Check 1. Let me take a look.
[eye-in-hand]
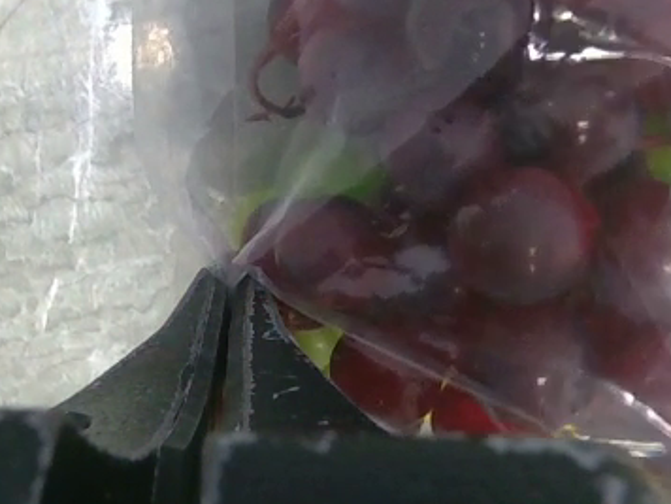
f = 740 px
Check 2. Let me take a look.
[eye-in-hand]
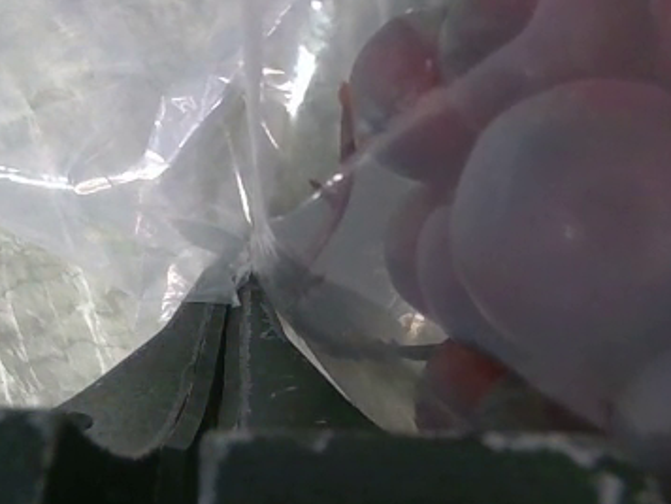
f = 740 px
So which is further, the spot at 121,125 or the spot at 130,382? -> The spot at 121,125.
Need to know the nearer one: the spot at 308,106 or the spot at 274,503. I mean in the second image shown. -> The spot at 274,503.
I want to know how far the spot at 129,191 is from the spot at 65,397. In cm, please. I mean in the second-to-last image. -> Around 8 cm.
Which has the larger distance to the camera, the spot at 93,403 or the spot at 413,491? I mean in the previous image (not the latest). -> The spot at 93,403.
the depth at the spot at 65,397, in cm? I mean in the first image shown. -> Around 23 cm.
